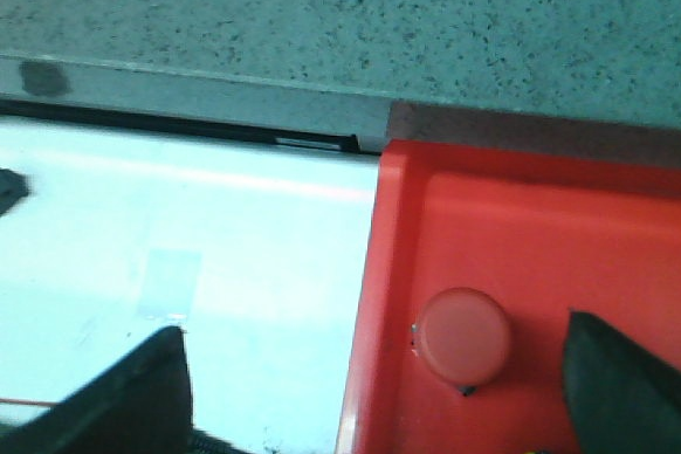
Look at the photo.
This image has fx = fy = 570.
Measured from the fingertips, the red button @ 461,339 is 0.12 m away.
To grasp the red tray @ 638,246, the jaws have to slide right.
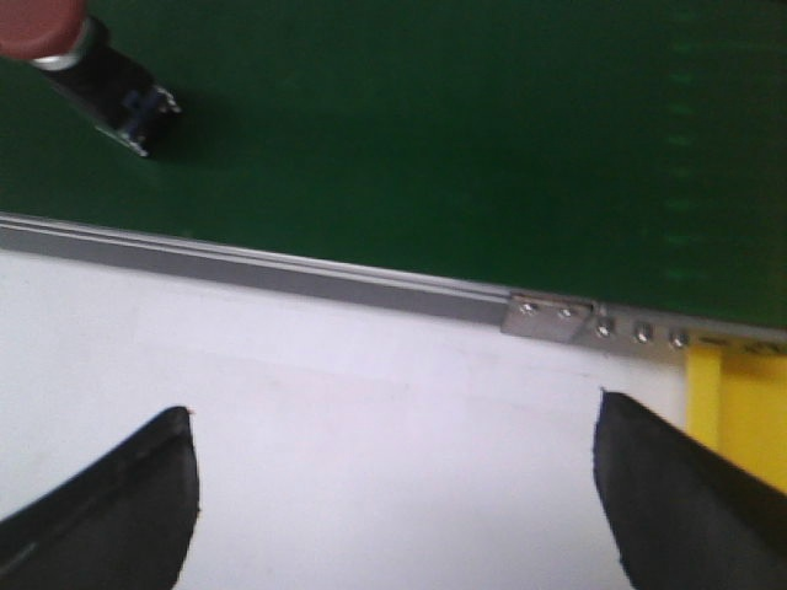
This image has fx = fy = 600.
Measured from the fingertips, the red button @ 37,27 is 0.18 m away.
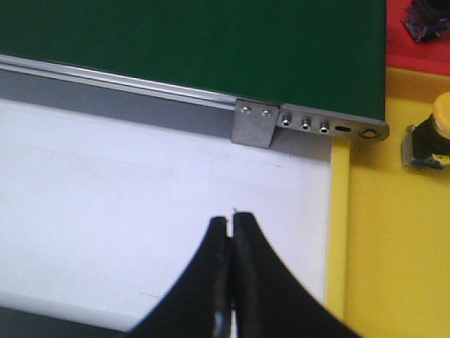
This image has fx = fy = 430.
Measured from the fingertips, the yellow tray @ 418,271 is 0.27 m away.
